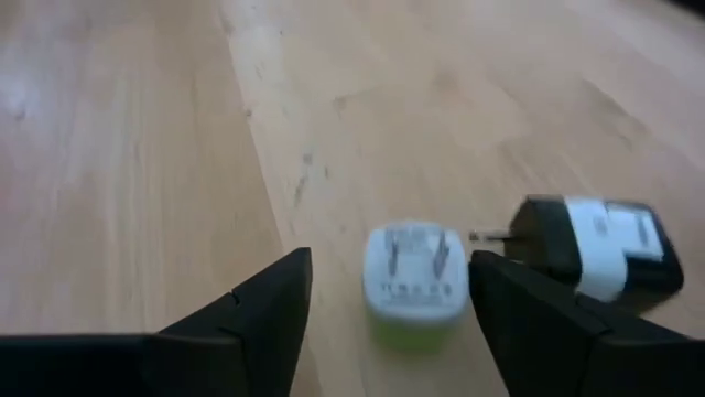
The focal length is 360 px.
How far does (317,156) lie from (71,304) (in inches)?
4.43

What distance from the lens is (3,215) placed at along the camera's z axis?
0.158 meters

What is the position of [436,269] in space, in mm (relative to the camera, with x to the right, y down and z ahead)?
(22, 18, 94)

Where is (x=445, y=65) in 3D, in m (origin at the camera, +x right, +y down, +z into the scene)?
(0.053, -0.078, 0.204)

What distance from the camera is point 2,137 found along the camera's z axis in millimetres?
190

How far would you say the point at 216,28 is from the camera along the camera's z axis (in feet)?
0.814

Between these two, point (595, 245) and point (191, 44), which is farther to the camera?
point (191, 44)

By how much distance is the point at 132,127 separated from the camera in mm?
189

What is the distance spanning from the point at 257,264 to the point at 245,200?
0.107 ft

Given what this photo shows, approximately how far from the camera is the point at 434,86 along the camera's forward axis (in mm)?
194

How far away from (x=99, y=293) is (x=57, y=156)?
0.303 ft

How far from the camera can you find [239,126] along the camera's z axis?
18.4cm

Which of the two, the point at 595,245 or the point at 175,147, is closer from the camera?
the point at 595,245

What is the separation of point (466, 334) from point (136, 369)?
103 millimetres

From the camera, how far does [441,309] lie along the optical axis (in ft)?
0.298

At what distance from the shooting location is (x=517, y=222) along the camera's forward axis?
12.0 cm
